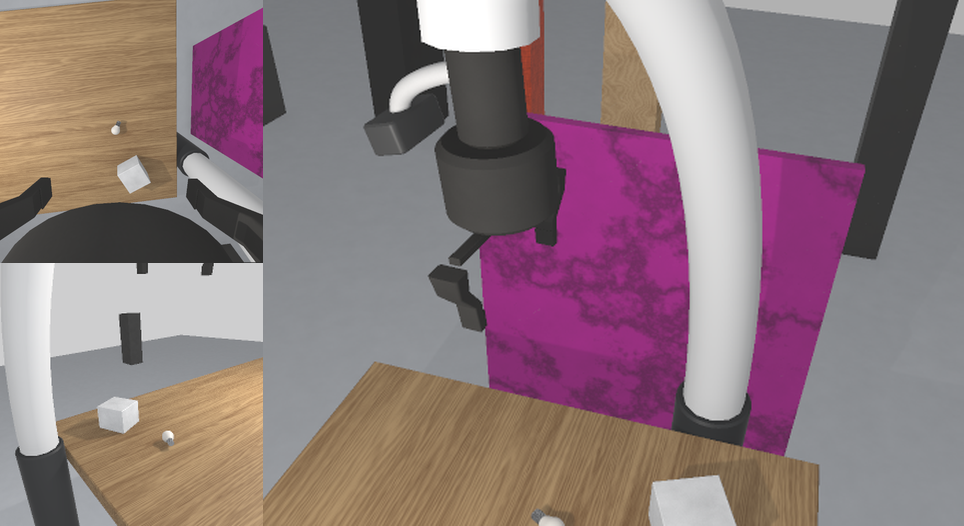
Looking through the camera, the spot at pixel (25,62) is about 34.4 cm away.
The bulb seen at (116,128) is at a depth of 39.1 cm.
Between the spot at pixel (155,201) and the box seen at (132,174), the one that comes first in depth is the box seen at (132,174).
